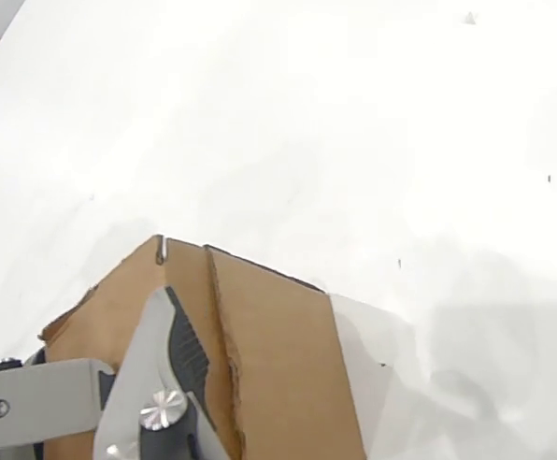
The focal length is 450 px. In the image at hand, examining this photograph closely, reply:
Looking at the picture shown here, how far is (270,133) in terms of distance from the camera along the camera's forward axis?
283 millimetres

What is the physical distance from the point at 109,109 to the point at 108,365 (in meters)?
0.285

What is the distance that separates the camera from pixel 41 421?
0.462 ft

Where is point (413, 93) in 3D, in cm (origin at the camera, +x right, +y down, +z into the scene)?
(7.4, -7.3, 23.5)

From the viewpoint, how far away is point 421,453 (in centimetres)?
16.7

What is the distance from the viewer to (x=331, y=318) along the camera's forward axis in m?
0.202

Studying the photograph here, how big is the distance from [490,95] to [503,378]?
13.6cm

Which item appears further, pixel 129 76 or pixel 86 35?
pixel 86 35

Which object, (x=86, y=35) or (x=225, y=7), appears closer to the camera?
(x=225, y=7)

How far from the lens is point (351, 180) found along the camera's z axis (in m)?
0.236

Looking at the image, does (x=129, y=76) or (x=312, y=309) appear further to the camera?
(x=129, y=76)

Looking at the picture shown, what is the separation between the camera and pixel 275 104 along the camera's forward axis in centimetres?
29.1

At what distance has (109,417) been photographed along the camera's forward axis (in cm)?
8.9

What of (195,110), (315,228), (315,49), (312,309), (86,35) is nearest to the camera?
(312,309)

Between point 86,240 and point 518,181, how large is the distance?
0.283m

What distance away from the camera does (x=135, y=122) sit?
0.364 m

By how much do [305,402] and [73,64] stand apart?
40.9 cm

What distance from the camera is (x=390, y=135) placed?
0.234m

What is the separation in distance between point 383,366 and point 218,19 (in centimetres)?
28.9

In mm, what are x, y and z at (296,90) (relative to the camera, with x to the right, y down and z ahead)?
(14, -85, 285)

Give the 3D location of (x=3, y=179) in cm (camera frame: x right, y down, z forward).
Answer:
(-23.1, -4.3, 44.4)

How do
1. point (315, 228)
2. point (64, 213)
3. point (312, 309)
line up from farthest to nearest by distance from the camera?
point (64, 213) → point (315, 228) → point (312, 309)

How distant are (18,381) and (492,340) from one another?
162 mm
